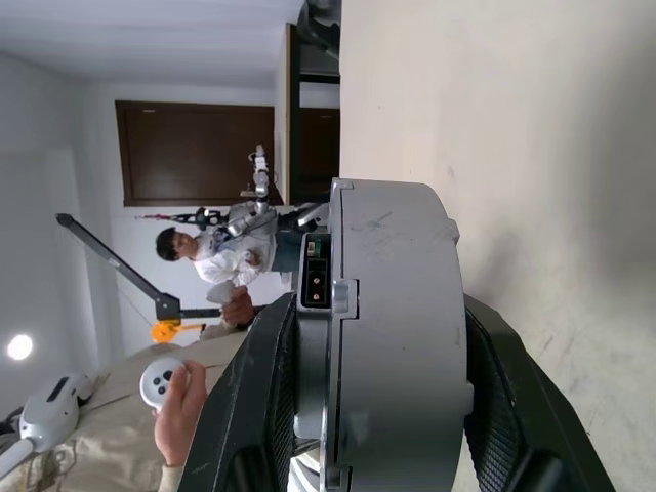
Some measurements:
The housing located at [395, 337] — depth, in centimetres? 7.0 centimetres
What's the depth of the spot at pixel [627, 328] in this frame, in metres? 0.124 metres
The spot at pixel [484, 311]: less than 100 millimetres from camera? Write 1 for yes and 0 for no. 1
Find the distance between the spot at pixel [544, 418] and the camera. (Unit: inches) 2.5 inches
